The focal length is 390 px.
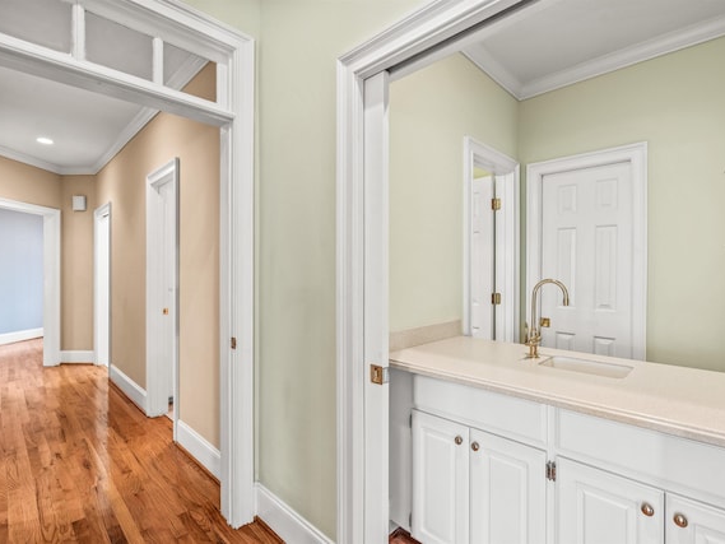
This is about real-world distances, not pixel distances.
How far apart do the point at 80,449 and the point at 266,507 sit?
1.76 meters

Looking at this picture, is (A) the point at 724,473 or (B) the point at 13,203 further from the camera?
(B) the point at 13,203

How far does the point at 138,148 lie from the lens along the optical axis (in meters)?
3.71

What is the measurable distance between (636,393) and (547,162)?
2.03 meters

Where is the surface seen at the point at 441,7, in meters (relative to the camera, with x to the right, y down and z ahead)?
(0.24, -0.79, 1.14)

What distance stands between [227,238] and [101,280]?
14.7 ft

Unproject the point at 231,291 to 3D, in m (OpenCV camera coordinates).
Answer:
(-0.63, 0.09, 1.89)

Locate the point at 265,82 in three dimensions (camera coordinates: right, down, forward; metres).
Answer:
(-0.47, -0.92, 1.88)

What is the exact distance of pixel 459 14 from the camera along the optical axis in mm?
1100

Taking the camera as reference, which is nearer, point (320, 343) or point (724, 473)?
point (724, 473)

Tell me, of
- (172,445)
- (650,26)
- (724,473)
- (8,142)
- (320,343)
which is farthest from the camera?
(8,142)

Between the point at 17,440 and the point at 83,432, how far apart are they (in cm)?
41

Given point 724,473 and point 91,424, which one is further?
point 91,424

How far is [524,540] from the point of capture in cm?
135

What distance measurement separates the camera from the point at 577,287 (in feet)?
8.95

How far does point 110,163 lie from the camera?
4.67 metres

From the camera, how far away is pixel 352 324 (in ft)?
4.83

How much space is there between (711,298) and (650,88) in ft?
4.36

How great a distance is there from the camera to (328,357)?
161cm

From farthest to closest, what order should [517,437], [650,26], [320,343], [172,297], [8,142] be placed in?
[8,142], [172,297], [650,26], [320,343], [517,437]

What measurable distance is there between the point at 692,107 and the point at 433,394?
2.29 meters

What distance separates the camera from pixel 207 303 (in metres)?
2.51

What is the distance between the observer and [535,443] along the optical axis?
1.32 meters
